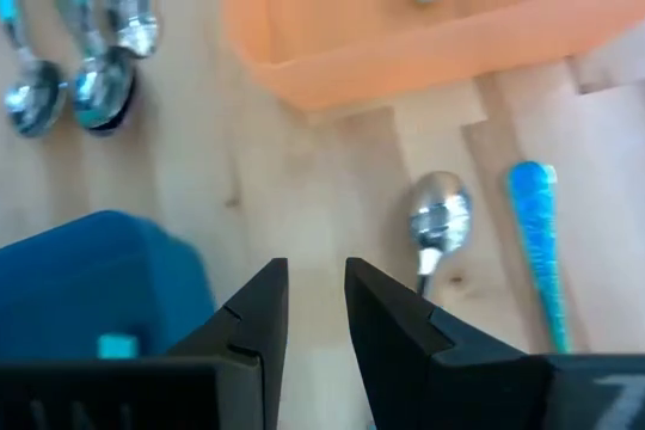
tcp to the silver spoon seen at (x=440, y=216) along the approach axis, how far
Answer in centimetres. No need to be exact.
8

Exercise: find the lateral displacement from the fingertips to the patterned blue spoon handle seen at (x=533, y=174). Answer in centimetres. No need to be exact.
right: 11

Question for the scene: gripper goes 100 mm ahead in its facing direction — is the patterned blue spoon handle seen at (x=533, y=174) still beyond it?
No.

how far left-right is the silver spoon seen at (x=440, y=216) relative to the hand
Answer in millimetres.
right: 63

